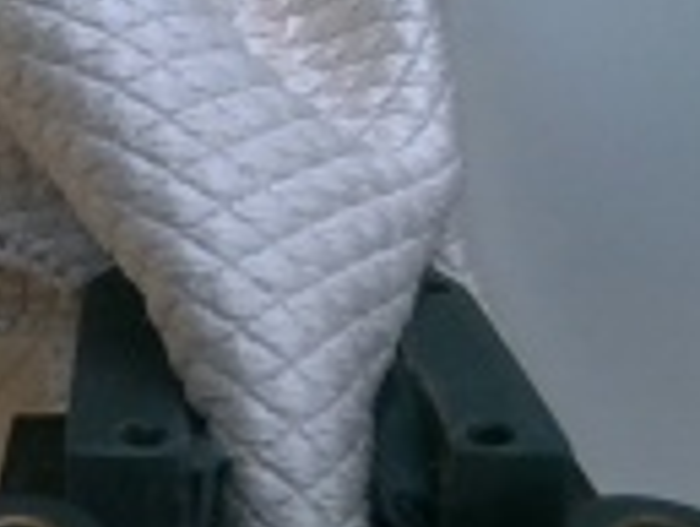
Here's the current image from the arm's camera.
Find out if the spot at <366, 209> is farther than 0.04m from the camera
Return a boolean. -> true
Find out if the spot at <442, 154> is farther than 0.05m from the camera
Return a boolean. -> true
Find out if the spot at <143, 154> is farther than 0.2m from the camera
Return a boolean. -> false
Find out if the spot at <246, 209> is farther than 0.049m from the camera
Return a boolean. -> true
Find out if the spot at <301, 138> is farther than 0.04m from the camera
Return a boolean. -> true
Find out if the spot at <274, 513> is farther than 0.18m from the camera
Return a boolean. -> false
